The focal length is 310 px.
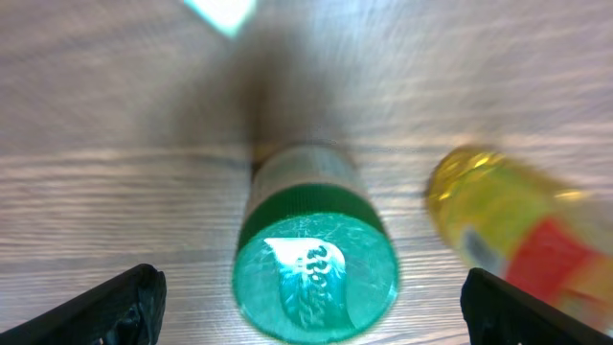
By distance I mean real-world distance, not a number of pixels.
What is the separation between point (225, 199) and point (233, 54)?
86 mm

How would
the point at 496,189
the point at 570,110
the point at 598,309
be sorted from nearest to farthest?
the point at 598,309 → the point at 496,189 → the point at 570,110

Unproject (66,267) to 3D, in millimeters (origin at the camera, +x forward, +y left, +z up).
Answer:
(208, 162, -64)

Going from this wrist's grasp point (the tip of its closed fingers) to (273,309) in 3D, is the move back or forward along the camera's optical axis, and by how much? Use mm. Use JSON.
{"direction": "forward", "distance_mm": 26}

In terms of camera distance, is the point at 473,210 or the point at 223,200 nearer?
the point at 473,210

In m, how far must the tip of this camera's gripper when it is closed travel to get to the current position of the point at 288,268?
0.021

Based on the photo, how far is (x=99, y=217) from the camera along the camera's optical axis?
0.639 ft

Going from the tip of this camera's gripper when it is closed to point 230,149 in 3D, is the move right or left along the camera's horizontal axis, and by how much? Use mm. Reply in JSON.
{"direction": "left", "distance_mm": 44}

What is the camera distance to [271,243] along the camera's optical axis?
111mm

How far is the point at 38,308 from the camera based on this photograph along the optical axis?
0.219 meters

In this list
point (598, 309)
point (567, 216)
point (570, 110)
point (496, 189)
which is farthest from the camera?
point (570, 110)

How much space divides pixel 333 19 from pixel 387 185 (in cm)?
10.1

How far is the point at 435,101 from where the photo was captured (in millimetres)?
178

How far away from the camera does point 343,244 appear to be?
0.113 m

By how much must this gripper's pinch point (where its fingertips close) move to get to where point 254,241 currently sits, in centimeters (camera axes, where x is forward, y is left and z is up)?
(1.5, 1.8, 1.0)

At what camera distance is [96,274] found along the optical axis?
211 millimetres

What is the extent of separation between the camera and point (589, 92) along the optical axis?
18.1cm

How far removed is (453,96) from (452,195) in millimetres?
57

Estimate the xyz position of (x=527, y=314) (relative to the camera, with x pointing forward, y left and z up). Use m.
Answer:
(0.068, -0.049, -0.031)

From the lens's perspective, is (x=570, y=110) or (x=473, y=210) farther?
(x=570, y=110)

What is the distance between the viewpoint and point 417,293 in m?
0.232

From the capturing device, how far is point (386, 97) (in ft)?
0.577

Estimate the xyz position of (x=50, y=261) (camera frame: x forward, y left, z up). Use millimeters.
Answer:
(205, 171, -59)

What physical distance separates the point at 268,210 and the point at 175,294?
5.87 inches

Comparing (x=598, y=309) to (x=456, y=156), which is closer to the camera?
(x=598, y=309)

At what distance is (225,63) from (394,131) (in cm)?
10.2

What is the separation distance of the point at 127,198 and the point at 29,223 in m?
0.067
